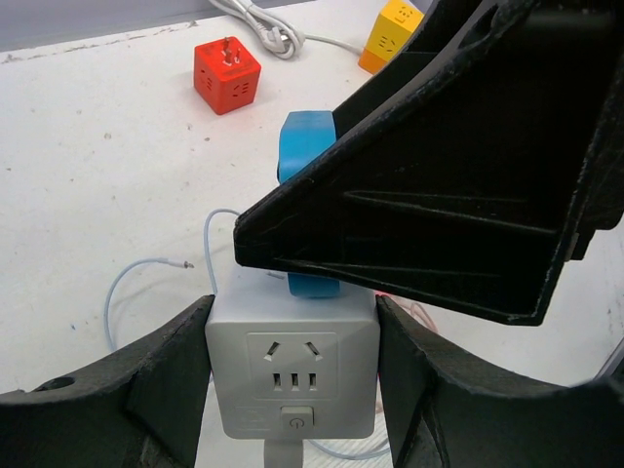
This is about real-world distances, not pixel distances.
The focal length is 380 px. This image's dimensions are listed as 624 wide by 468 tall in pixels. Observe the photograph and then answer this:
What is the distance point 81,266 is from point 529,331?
0.490 m

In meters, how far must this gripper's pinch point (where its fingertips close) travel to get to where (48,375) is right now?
0.276

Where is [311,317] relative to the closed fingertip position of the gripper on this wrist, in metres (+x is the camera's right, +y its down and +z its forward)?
(0.006, 0.001, -0.027)

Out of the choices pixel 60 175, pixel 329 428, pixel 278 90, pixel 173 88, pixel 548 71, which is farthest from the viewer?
pixel 278 90

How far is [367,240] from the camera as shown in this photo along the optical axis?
9.7 centimetres

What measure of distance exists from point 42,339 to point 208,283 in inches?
5.60

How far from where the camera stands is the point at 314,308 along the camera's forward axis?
12.4cm

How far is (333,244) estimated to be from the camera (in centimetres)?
10.0

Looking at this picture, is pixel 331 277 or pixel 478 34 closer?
pixel 478 34

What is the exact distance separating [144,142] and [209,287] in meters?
0.190

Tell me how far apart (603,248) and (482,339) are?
0.940 ft

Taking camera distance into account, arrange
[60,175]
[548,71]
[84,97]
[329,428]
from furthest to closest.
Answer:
[84,97]
[60,175]
[329,428]
[548,71]

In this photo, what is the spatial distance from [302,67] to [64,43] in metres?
0.309

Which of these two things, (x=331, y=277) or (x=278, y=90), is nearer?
(x=331, y=277)

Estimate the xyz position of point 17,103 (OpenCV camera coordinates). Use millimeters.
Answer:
(-330, -146, 412)

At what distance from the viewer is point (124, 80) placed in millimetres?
466

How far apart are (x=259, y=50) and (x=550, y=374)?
0.572 m

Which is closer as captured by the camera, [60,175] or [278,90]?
[60,175]

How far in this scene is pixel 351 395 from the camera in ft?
0.434

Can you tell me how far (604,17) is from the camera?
0.063 m

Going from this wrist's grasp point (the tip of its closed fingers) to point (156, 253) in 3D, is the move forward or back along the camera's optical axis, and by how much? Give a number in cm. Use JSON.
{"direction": "forward", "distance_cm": 22.6}

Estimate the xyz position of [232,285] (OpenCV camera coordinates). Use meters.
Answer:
(-0.031, 0.017, 0.136)

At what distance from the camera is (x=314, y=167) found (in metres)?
0.092

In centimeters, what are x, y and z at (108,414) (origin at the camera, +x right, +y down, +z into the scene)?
(-3.7, 3.2, 6.7)

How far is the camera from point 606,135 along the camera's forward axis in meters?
0.068

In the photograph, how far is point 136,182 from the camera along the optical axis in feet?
1.328

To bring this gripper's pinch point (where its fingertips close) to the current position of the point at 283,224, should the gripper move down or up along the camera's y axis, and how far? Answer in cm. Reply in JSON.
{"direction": "up", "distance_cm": 2.8}
